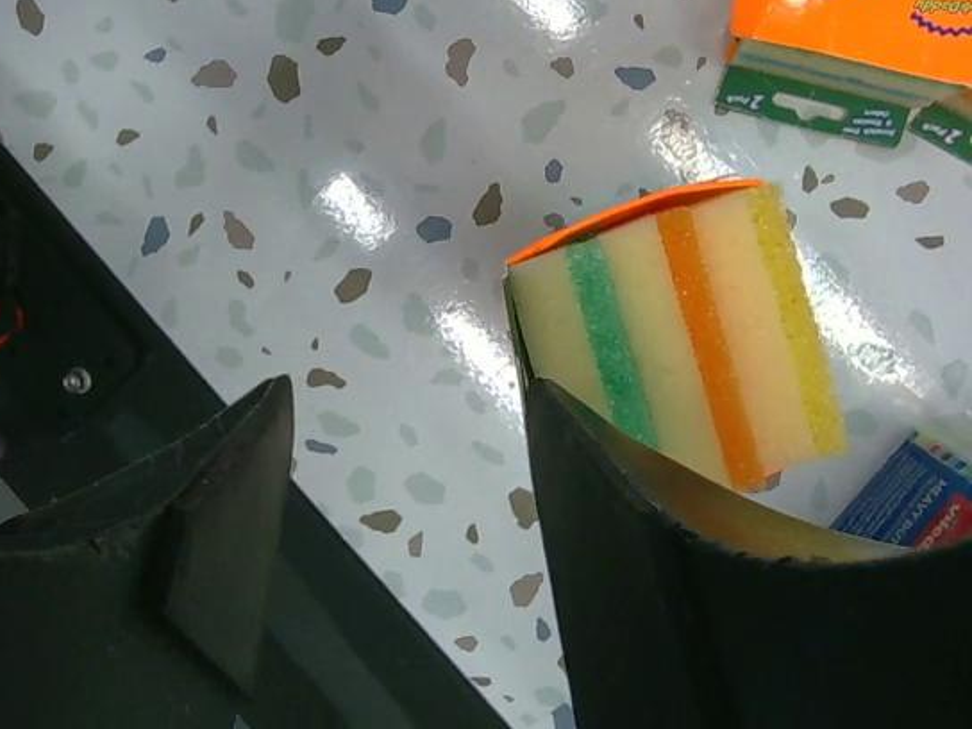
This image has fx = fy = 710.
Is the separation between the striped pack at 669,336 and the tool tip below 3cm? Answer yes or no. no
